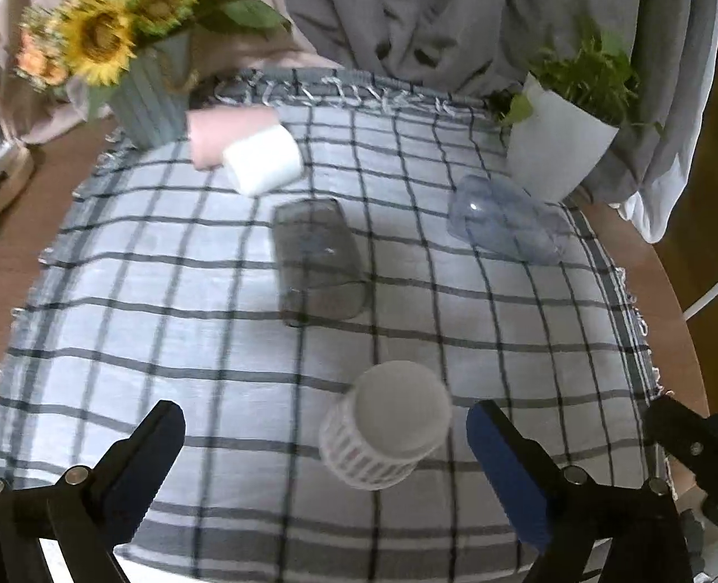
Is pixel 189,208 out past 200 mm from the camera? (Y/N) Y.
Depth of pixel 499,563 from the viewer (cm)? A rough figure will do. About 18 cm.
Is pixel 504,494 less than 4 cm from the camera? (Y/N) N.
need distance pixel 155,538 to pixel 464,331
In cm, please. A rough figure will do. About 30 cm.
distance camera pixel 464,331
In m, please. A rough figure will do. About 0.29 m.
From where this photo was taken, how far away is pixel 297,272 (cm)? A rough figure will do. About 24 cm.
